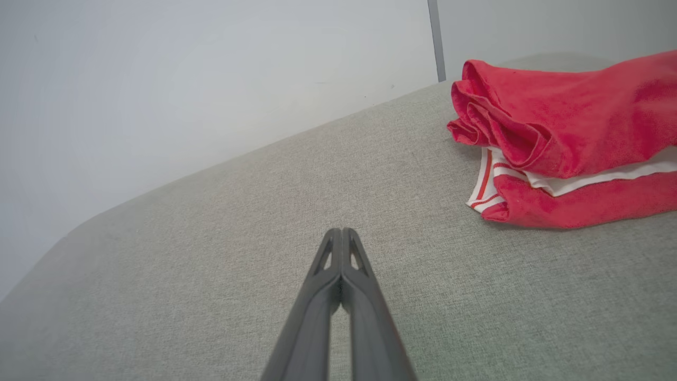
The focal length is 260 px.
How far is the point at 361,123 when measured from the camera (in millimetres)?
370

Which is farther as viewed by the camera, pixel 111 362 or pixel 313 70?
pixel 313 70

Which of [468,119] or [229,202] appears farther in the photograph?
[229,202]

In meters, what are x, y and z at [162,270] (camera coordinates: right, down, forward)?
(-0.190, 0.065, 0.277)

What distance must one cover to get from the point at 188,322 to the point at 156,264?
0.357 feet

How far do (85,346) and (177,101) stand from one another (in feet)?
1.799

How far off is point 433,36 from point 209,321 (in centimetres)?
63.9

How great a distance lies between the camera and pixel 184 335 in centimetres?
21.1

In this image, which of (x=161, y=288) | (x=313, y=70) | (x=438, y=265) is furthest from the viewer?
(x=313, y=70)

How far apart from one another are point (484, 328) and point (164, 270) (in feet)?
0.982

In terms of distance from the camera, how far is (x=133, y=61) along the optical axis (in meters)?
0.547

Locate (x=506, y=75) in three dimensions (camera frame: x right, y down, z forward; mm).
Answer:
(143, -115, 217)

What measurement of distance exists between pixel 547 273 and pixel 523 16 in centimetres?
67.3

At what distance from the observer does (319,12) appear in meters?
0.506

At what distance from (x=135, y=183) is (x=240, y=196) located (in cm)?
63.5

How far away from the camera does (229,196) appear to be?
33.8cm

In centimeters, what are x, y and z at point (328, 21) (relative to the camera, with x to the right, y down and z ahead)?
(-2.2, -37.8, 51.7)

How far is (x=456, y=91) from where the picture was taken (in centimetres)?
23.5

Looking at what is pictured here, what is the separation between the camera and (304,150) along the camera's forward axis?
1.193 feet

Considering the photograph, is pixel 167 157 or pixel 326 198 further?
pixel 167 157

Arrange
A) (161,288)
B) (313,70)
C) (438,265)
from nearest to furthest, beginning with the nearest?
(438,265) → (161,288) → (313,70)

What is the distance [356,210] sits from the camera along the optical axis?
0.235m

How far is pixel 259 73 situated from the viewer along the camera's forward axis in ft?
1.891
